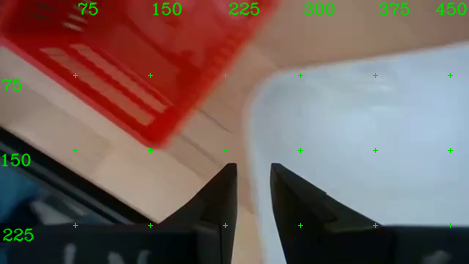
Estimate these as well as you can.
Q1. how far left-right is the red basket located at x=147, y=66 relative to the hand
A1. 79mm to the left.

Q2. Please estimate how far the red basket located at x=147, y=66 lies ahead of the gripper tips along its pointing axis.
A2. 97mm.

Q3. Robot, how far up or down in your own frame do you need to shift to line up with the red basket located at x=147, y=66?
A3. 39mm up.

